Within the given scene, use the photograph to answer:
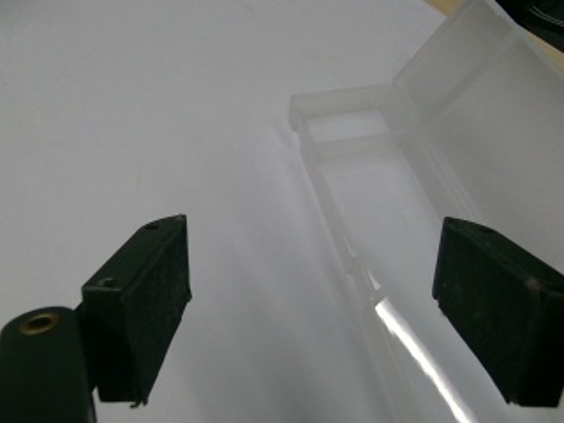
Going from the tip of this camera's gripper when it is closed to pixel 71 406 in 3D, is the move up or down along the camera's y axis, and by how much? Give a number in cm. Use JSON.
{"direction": "down", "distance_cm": 1.8}

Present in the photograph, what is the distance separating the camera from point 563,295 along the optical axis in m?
0.065

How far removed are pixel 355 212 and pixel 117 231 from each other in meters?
0.136

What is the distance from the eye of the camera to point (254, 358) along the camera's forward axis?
18.1 centimetres

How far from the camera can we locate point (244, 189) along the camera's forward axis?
0.231m

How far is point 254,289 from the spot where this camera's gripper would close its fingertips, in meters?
0.095

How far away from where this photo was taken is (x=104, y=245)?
0.667 ft

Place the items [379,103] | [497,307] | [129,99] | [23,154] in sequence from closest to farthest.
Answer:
[497,307] → [23,154] → [129,99] → [379,103]

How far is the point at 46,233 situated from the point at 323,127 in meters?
0.181

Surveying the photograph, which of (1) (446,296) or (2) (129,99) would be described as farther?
(2) (129,99)

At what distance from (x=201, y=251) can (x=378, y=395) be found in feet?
0.369

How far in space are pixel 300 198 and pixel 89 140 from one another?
139mm

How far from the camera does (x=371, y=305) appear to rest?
0.655ft

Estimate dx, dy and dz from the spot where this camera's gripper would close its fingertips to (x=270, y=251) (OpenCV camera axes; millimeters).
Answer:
(-13, 15, 99)

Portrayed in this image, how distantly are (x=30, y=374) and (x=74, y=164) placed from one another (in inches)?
8.07

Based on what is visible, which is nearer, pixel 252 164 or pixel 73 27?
pixel 252 164

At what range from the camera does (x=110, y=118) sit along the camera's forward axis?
25.1 centimetres

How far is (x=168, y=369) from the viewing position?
174 millimetres

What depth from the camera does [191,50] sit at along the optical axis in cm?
29.6

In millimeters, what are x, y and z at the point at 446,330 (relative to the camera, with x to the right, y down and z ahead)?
(84, 61, 197)

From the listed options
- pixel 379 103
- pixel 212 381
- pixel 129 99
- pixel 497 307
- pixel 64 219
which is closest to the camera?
pixel 497 307

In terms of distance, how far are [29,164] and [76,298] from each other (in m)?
0.095

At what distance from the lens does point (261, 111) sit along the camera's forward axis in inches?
10.49

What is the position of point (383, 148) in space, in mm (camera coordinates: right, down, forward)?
(68, -42, 259)

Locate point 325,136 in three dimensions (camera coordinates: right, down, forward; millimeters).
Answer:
(29, -51, 260)

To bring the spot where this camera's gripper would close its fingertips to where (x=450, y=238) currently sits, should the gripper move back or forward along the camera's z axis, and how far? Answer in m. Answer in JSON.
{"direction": "back", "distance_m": 0.020}

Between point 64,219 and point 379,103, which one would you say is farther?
point 379,103
